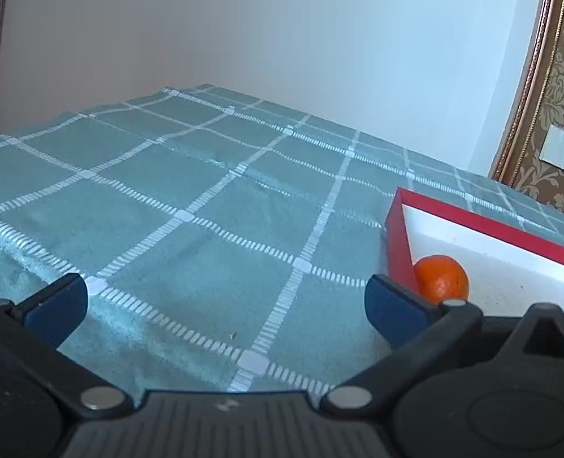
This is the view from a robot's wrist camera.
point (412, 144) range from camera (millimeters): 931
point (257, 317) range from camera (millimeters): 223
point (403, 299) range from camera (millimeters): 121
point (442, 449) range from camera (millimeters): 52
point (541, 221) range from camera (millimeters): 576
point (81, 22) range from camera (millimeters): 773
